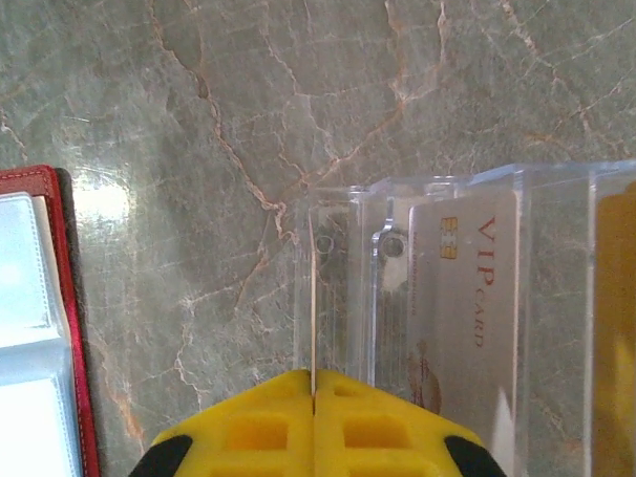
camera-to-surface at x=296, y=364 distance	0.16 meters
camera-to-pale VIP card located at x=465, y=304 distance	0.10 meters
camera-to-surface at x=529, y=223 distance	0.16 meters
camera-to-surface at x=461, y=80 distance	0.16 meters
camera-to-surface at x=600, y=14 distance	0.16 meters
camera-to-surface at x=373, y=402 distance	0.07 meters
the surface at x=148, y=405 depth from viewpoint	0.17 meters
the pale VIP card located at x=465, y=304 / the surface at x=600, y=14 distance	0.14 meters
